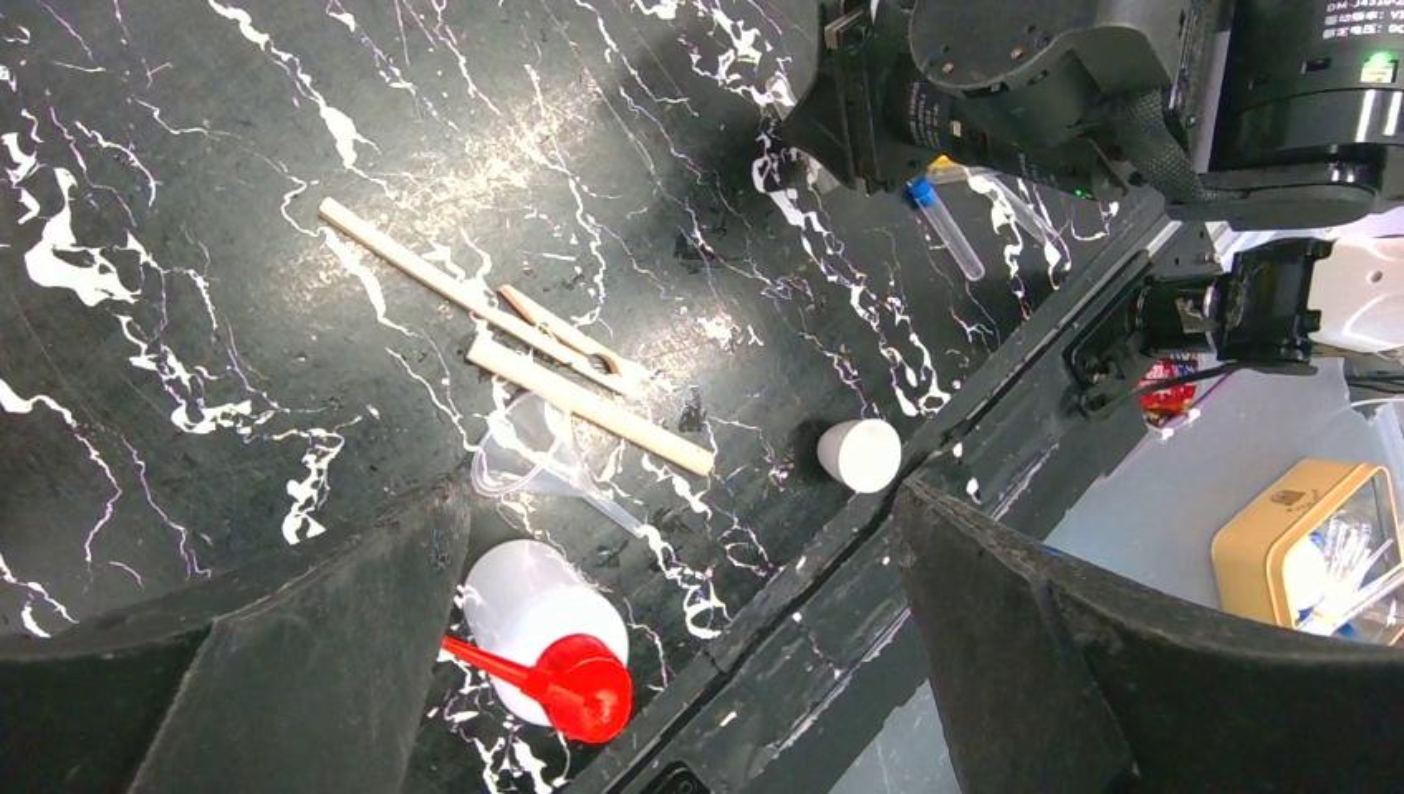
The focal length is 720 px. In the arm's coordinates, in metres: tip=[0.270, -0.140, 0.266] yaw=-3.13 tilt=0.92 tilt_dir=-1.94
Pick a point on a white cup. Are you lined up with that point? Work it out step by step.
White cup: pixel (860, 445)
Where the gripper would land if lowered vertically: (475, 416)
Gap right in the image ≈ 0.219 m
Gap up in the image ≈ -0.022 m
Image right, in the arm's axes = (cos(yaw), sin(yaw)) = (cos(-3.13), sin(-3.13)) = (-1.000, -0.012)
Image up, in the arm's axes = (-sin(yaw), cos(yaw)) = (0.012, -1.000)
Move = gap right × image right + gap up × image up = 0.219 × (-1.000, -0.012) + (-0.022) × (0.012, -1.000) = (-0.219, 0.019) m
Target = tip + move = (0.270, -0.140) + (-0.219, 0.019) = (0.051, -0.121) m
Distance to move = √((-0.219)² + 0.019²) = 0.220 m
Lined up (within 0.02 m)? 0.220 ≥ 0.02, so no
